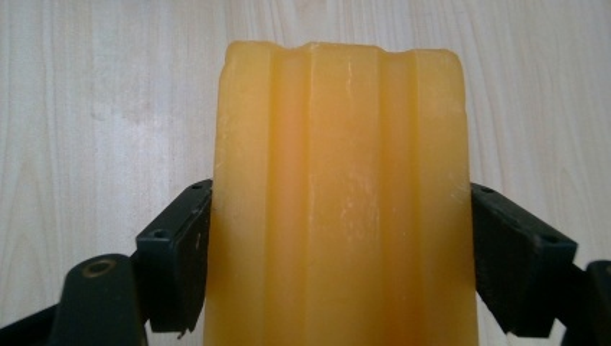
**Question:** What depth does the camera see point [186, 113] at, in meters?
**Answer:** 0.200

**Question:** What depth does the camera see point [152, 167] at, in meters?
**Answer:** 0.193

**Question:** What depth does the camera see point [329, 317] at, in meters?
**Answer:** 0.076

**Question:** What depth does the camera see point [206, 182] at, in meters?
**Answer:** 0.092

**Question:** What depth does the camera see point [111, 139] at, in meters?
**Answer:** 0.191

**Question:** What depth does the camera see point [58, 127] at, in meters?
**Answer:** 0.188

